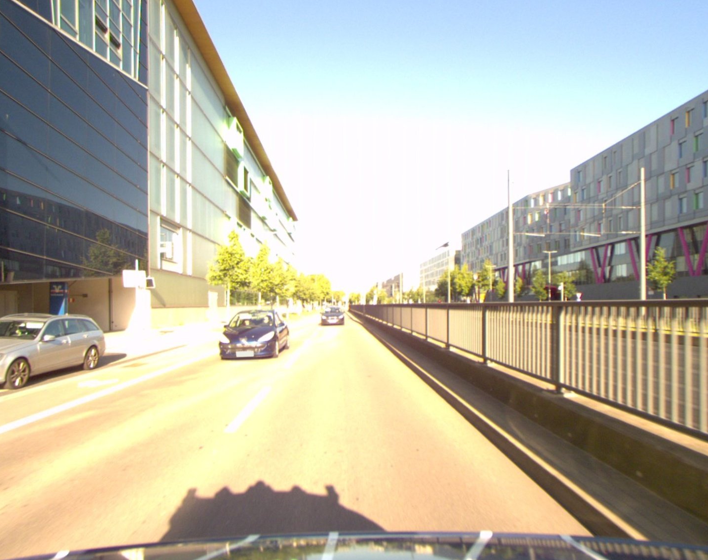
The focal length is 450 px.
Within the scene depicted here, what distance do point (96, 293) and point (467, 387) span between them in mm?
25904

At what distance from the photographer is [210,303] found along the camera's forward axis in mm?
39712

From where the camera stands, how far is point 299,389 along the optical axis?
29.2ft

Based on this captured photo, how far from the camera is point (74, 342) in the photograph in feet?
35.3

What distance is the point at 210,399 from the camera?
8074mm

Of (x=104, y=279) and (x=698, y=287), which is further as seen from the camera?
(x=698, y=287)

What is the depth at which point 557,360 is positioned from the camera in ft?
16.2

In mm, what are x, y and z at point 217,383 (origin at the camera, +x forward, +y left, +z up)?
(9705, 3041, -2300)

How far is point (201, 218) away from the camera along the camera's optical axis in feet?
123

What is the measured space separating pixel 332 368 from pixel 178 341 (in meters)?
11.9

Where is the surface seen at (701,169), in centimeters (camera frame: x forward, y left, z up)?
(6025, -4378, 1371)

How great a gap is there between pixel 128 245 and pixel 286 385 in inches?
751

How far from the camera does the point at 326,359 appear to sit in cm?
1364

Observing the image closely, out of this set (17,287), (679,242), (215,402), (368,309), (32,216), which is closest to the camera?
(215,402)

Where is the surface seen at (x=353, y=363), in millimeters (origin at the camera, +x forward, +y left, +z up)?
(12576, 51, -2370)

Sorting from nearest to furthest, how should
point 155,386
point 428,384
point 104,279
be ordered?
point 428,384, point 155,386, point 104,279

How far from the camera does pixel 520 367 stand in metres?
5.96

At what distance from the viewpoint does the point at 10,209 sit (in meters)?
15.6

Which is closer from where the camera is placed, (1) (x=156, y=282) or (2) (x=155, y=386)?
(2) (x=155, y=386)

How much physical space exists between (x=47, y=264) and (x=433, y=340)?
15552 millimetres

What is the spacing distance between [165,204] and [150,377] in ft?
71.6

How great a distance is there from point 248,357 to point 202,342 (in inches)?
353

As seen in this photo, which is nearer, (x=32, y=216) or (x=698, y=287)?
(x=32, y=216)
